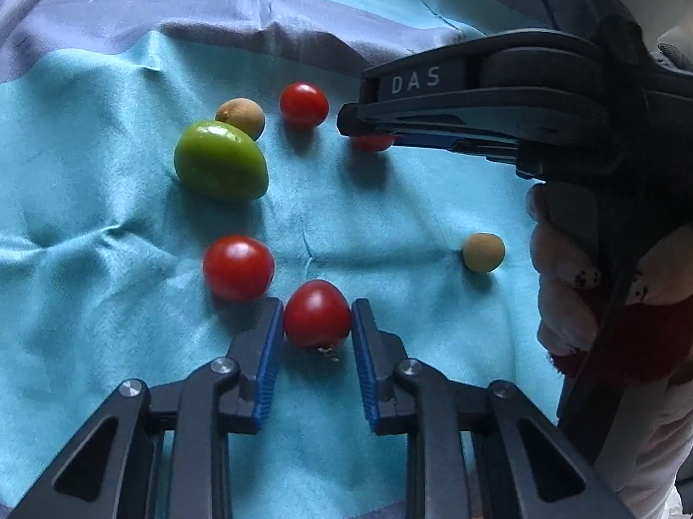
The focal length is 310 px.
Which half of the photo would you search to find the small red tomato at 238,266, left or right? left
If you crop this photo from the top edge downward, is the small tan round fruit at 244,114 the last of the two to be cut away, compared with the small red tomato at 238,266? no
